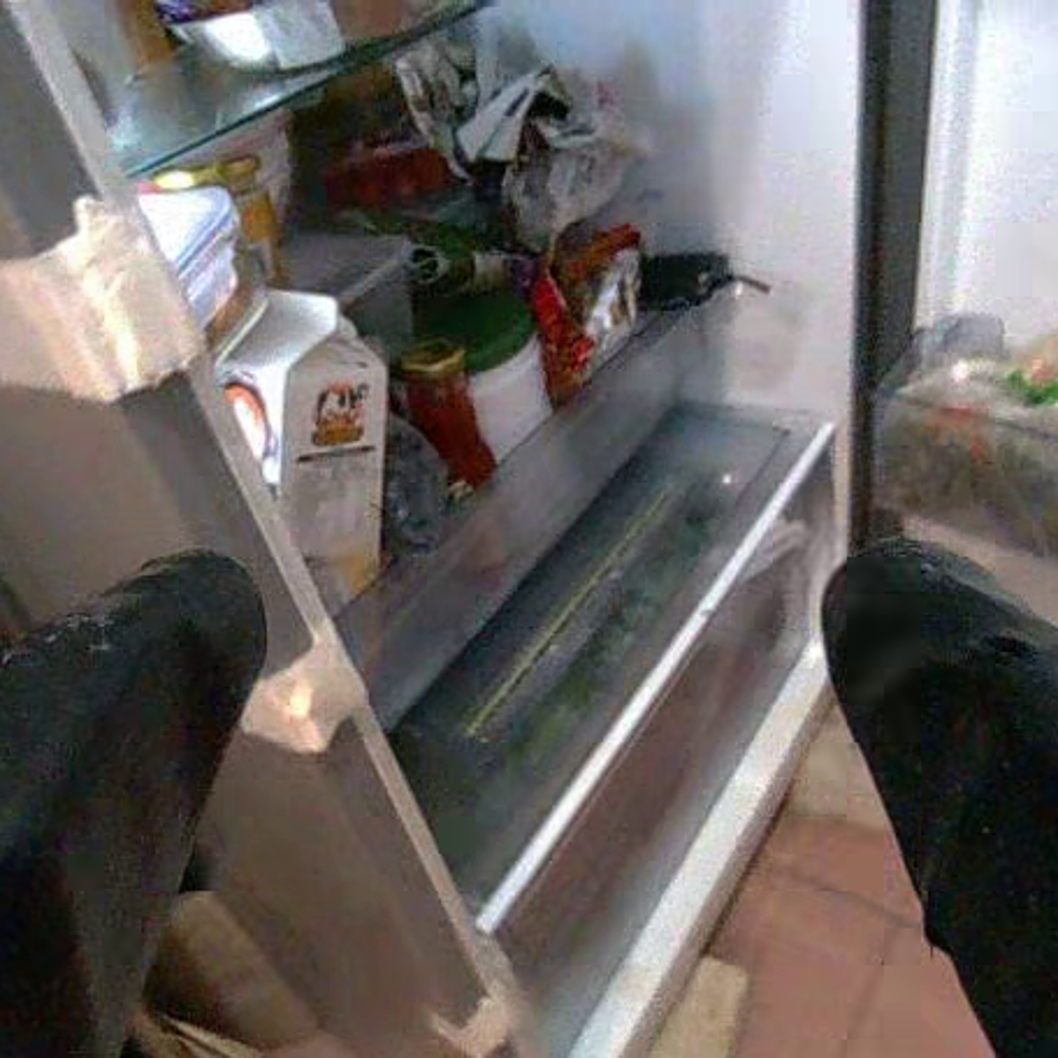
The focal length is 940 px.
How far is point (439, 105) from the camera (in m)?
0.663
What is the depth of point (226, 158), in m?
0.532
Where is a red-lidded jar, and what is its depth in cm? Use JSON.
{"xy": [441, 407], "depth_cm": 60.0}
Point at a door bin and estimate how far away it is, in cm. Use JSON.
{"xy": [1033, 453], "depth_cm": 62.7}
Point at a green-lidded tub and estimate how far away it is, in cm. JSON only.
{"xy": [499, 383], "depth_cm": 62.9}
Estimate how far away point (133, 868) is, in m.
0.071
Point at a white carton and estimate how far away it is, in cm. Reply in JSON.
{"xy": [316, 428], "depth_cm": 49.7}
